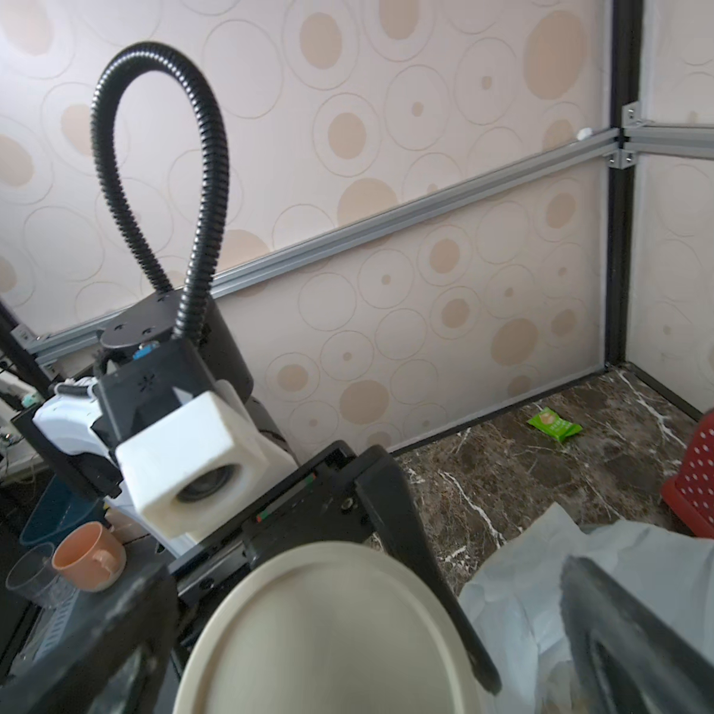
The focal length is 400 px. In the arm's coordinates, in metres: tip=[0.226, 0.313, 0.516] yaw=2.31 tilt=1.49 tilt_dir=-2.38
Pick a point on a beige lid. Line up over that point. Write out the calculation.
Beige lid: at (332, 633)
Spot straight below the gripper: (400, 648)
Offset right in the picture: about -0.019 m
Offset up in the picture: about 0.003 m
Picture right, in the arm's axes = (cos(yaw), sin(yaw)) = (cos(2.31), sin(2.31)) = (-0.674, 0.739)
Picture up, in the arm's axes = (-sin(yaw), cos(yaw)) = (-0.739, -0.674)
Move = offset right * picture right + offset up * picture up = -0.019 * (-0.674, 0.739) + 0.003 * (-0.739, -0.674) = (0.011, -0.016) m
Goal = tip + move = (0.226, 0.313) + (0.011, -0.016) = (0.237, 0.297) m
Distance to move = sqrt(0.011^2 + (-0.016)^2) = 0.019 m
Lined up to begin with (within 0.02 m)? 0.019 < 0.02, so yes
